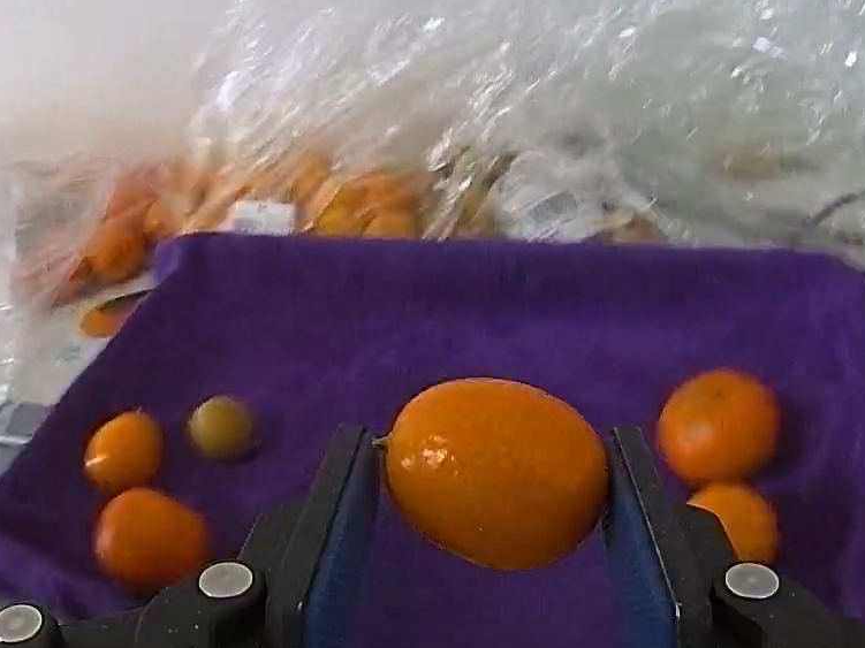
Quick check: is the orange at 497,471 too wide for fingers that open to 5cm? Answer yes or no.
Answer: No.
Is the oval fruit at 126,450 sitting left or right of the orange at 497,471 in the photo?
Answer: Left.
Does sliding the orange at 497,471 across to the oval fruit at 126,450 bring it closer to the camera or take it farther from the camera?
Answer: Farther.
